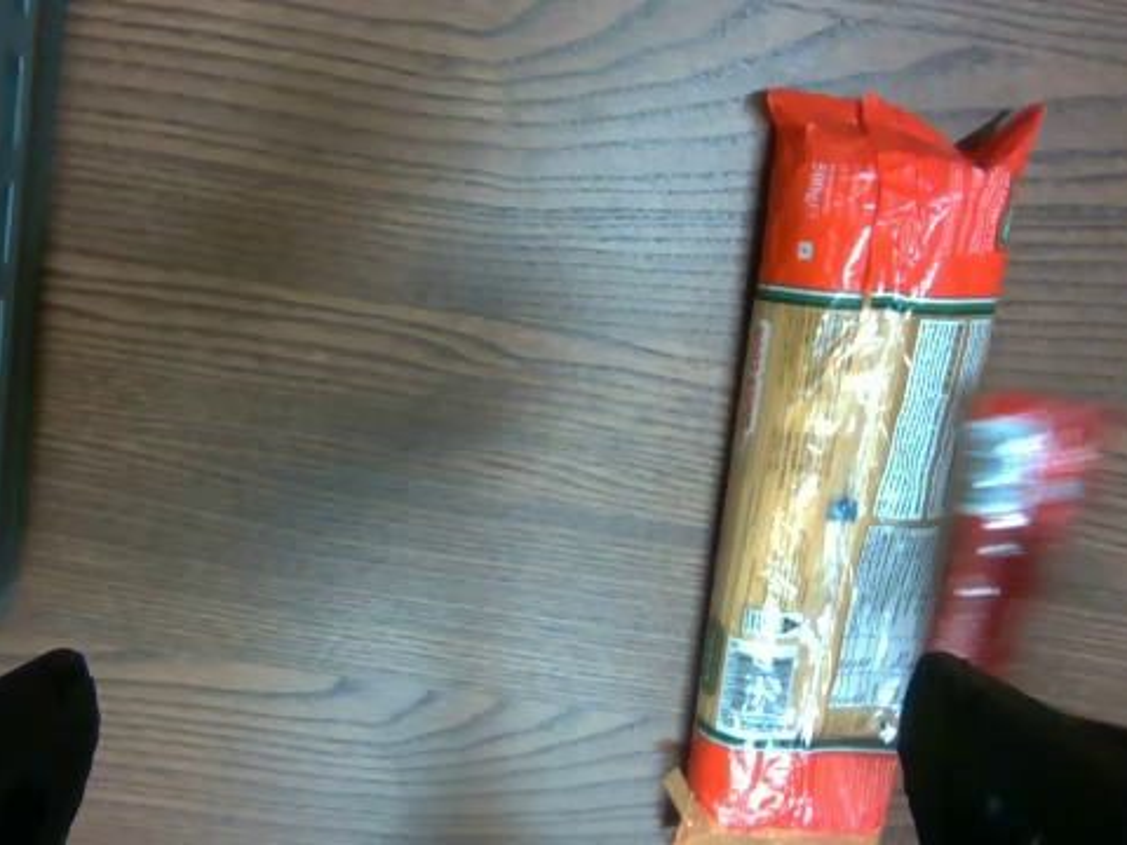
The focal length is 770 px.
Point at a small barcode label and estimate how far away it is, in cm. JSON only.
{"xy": [761, 670], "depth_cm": 29.6}
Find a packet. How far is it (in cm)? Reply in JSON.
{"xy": [860, 447], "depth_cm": 27.0}
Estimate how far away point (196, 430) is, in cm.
29.7
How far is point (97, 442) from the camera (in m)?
0.298
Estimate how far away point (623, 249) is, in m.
0.281
